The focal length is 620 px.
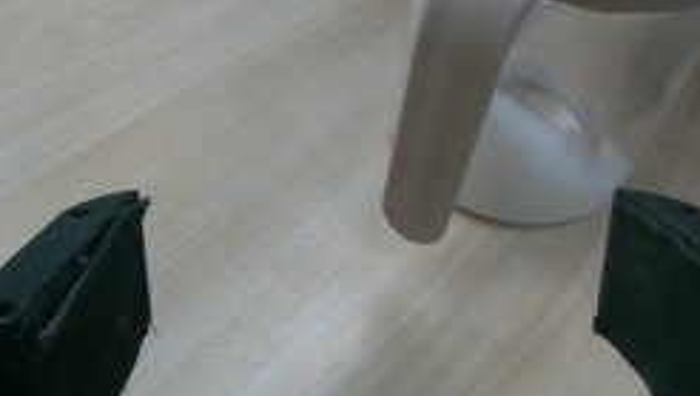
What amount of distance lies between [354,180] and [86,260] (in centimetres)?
12.7

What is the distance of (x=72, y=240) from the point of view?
77mm

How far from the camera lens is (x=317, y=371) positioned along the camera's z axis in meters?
0.154

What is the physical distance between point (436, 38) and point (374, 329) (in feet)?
0.261

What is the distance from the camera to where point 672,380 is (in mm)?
84

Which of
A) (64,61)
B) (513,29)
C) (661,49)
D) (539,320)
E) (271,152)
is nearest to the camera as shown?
(513,29)

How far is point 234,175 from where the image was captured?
7.65 inches

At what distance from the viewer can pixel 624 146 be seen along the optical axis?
176mm

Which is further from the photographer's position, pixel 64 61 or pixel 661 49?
pixel 64 61

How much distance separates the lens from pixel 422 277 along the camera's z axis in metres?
0.175

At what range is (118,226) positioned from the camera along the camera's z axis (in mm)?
84

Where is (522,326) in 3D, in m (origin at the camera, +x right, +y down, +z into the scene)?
(0.046, 0.034, 0.167)

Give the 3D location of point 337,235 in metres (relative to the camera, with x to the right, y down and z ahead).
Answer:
(-0.004, 0.011, 0.183)

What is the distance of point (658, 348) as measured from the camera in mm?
87

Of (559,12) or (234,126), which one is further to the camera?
(234,126)

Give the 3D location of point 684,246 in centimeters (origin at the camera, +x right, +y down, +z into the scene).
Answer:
(4.3, 0.6, 8.1)

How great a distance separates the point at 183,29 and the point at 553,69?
154 millimetres

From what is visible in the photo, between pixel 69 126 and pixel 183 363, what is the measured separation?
3.81 inches

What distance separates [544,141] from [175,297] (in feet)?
0.351

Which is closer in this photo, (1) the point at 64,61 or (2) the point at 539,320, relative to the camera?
(2) the point at 539,320

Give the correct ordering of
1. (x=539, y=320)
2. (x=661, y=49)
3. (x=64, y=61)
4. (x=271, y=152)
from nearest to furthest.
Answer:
(x=661, y=49) < (x=539, y=320) < (x=271, y=152) < (x=64, y=61)

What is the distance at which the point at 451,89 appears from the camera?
12.2 cm

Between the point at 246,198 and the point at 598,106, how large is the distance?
0.102 m
